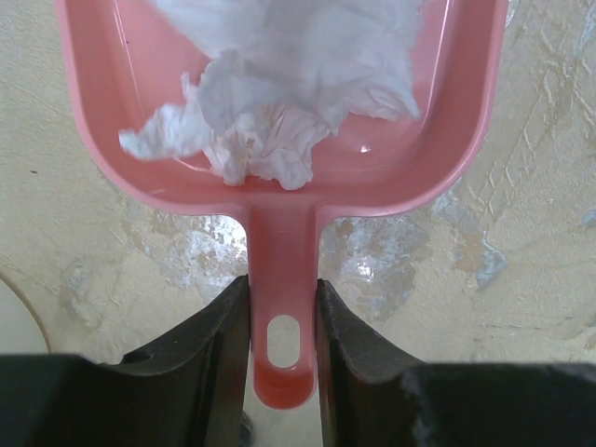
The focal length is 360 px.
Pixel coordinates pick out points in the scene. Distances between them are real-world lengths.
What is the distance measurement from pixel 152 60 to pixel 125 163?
0.044m

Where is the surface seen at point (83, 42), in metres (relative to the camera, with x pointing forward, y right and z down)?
(0.121, -0.074, -0.062)

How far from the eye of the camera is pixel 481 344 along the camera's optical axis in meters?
0.197

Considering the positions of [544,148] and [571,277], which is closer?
[544,148]

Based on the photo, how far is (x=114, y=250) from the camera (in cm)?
18.3

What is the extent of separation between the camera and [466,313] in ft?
0.617

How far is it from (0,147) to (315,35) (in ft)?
0.495

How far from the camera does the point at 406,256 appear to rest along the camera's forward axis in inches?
6.90

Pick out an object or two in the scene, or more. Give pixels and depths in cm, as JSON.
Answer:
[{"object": "dustpan", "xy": [425, 153], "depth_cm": 14.7}]

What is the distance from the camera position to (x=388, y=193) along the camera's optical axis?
0.455ft

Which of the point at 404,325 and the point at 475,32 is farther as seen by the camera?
the point at 404,325

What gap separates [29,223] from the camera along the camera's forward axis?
178 mm

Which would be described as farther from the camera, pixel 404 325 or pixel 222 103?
pixel 404 325

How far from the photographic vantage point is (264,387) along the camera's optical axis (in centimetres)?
14.1

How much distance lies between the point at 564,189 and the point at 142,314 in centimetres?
21.8

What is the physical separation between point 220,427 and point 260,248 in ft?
0.206

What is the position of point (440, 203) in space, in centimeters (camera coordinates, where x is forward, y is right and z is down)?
(16.2, 6.1, -1.0)

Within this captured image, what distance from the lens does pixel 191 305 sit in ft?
0.642
